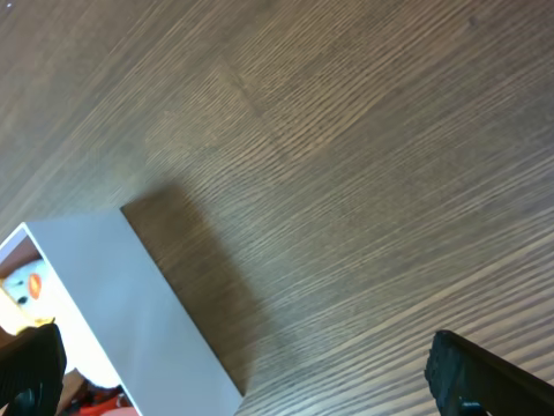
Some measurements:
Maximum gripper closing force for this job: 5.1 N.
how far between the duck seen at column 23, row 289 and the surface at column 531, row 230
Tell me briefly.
Somewhere around 34.4cm.
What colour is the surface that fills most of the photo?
Brown
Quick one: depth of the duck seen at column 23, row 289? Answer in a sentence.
The depth is 26.5cm.
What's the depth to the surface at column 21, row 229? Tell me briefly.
Depth: 23.7cm.
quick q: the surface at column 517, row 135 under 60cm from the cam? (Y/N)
Y
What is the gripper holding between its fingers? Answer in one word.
Nothing
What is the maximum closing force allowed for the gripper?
5.1 N
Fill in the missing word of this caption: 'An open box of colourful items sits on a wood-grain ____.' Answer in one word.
surface
